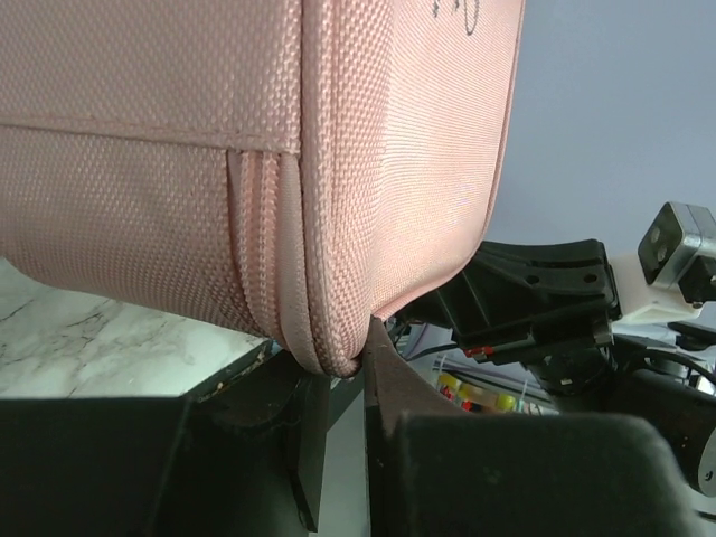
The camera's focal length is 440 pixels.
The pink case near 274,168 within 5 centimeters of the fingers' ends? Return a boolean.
False

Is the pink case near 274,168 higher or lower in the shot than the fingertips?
Higher

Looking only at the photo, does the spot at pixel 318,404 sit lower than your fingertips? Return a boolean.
True

